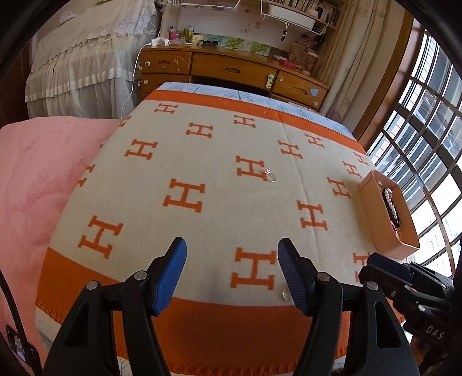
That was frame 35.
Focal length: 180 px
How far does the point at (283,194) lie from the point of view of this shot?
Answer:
24.4 cm
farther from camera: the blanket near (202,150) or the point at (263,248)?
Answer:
the blanket near (202,150)
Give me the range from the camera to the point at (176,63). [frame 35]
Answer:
79.9 cm
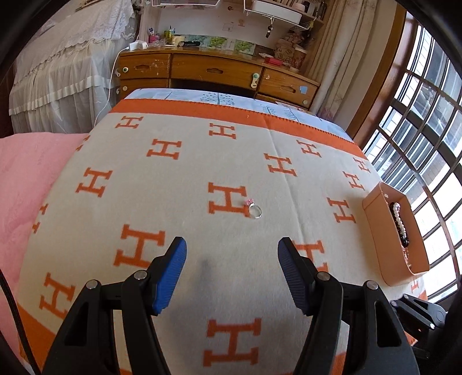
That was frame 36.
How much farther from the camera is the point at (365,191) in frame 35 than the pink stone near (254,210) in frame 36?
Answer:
7.8 cm
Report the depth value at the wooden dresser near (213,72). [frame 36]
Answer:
78.4 cm
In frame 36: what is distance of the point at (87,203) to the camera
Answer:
15.6 cm
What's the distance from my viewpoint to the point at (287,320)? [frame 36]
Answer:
12.6 cm
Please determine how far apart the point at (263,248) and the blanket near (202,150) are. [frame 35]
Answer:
17.3 cm
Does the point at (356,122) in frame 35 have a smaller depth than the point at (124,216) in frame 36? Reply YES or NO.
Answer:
NO
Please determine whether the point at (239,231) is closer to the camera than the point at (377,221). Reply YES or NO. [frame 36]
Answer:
YES
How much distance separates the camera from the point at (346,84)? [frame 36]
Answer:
69.4 cm
